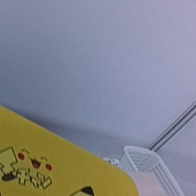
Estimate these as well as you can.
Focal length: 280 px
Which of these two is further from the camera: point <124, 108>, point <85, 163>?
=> point <124, 108>
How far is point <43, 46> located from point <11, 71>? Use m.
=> 0.08
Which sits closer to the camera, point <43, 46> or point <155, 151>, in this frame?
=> point <43, 46>
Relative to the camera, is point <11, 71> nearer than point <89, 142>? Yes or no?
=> yes
